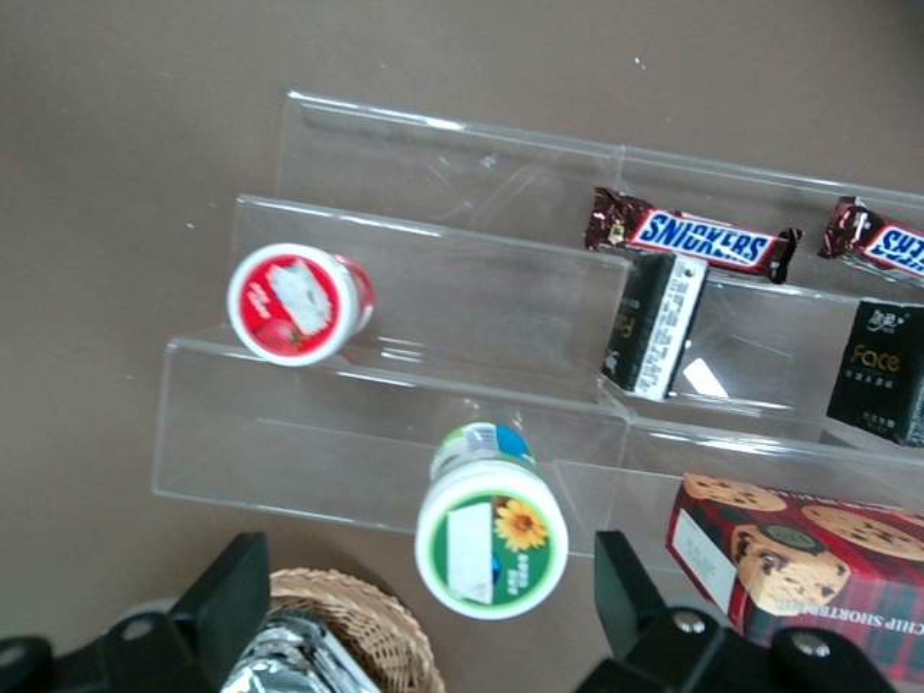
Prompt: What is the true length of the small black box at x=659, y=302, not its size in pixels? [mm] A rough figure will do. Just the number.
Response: 72

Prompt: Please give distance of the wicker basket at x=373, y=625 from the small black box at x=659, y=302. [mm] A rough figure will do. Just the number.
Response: 335

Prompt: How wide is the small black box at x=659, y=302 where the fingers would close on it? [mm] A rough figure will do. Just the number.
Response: 39

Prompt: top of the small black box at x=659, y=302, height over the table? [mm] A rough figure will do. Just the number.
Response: 145

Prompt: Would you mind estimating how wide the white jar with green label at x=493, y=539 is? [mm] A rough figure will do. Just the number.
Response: 52

